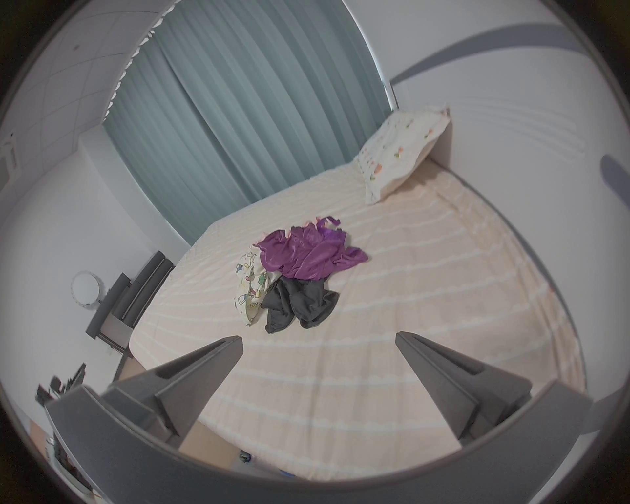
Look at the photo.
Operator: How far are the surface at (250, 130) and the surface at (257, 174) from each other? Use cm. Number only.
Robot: 43.9
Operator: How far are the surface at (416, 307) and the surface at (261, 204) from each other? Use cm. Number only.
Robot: 129.4
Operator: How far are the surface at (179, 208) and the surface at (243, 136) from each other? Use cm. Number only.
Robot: 159.6
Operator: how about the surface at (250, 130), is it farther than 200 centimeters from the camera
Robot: No.
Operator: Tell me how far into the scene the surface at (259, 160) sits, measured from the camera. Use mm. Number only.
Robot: 1512
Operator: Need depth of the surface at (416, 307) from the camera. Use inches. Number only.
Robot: 11.5
